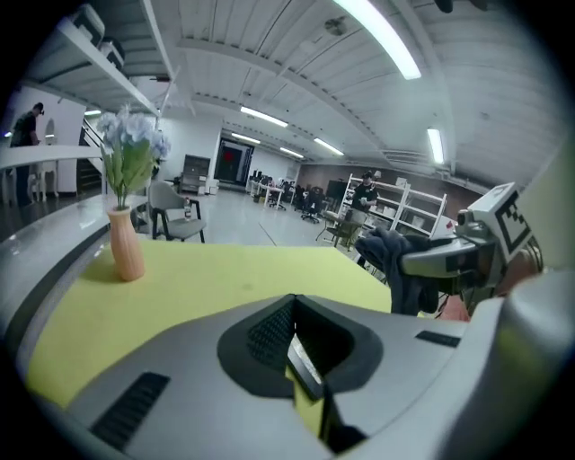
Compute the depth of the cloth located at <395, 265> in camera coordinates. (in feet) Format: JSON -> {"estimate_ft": 0.5}
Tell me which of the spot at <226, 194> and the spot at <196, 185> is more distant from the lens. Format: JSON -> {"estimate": "spot at <226, 194>"}
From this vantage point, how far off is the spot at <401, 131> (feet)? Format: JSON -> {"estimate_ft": 6.8}
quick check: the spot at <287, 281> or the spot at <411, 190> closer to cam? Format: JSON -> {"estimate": "spot at <287, 281>"}
